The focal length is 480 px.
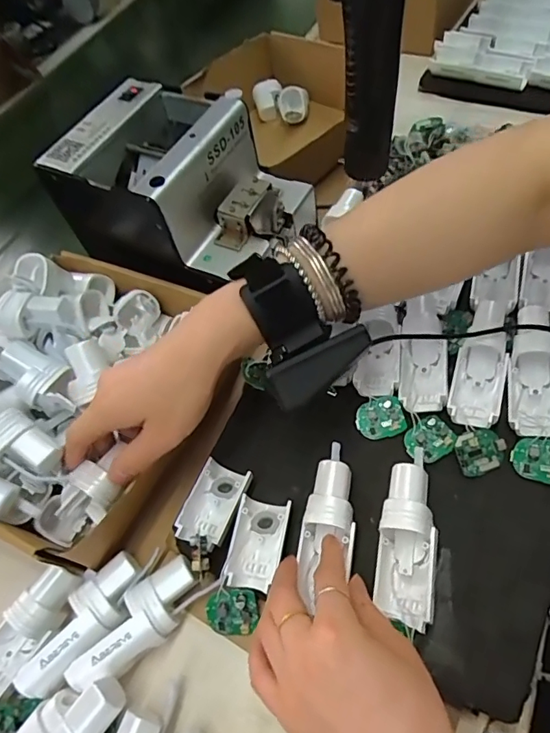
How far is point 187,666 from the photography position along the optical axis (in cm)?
30.9

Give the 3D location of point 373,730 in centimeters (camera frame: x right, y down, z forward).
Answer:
(4.3, 15.7, 20.8)

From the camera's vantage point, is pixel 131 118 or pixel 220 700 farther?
pixel 131 118

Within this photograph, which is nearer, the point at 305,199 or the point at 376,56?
the point at 376,56

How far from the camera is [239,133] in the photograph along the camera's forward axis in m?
0.390

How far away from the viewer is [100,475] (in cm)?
32.2

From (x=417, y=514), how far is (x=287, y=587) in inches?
3.46

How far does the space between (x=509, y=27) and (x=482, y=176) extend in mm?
459

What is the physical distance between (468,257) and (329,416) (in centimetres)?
14.7

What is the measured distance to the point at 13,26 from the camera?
89.4 cm

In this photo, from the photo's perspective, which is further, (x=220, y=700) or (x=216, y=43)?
(x=216, y=43)

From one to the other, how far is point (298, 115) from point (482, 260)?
38.1 centimetres

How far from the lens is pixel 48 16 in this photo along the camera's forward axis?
94.3 centimetres

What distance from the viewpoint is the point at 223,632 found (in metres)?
0.313

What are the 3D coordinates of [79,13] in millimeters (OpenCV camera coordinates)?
(-350, -633, 865)

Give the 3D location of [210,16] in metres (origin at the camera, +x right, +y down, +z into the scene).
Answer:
(-0.151, -0.821, 1.134)

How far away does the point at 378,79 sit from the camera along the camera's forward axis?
0.315m

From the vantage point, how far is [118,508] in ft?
1.091

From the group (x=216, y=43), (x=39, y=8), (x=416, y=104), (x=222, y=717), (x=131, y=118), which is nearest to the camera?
(x=222, y=717)

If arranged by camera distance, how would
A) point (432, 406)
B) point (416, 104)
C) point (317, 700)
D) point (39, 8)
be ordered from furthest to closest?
point (39, 8), point (416, 104), point (432, 406), point (317, 700)

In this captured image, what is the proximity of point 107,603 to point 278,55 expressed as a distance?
0.619 metres

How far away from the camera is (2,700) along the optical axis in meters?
0.303

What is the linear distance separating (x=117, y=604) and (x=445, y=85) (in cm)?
63.5
